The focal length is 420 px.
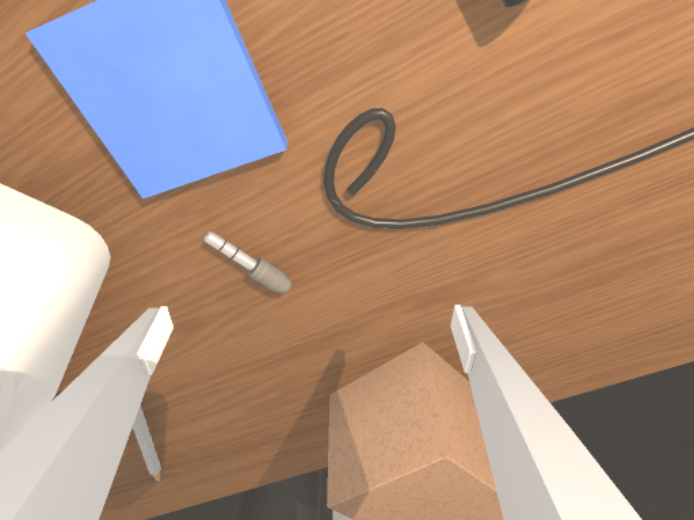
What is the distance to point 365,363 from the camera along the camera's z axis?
0.938ft

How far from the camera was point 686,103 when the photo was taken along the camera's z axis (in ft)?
0.605

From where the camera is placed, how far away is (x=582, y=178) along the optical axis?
20.0cm

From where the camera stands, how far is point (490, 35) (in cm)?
16.8

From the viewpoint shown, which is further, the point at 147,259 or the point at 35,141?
the point at 147,259

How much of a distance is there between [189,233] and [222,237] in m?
0.018

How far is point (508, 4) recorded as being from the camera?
0.149 metres

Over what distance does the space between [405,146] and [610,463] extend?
2.583 metres

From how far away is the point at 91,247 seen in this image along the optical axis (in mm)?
214

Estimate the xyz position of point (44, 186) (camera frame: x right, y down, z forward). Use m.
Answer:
(-0.148, -0.036, 0.205)

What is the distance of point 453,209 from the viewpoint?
21.5cm

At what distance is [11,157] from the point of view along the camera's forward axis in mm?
196

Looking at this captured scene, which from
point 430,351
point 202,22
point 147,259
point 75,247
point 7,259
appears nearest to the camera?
point 202,22

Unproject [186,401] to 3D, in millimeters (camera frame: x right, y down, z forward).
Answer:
(-118, 104, 309)

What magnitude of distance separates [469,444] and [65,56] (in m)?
0.268

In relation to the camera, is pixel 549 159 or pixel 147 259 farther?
pixel 147 259

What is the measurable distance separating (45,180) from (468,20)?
0.673 feet
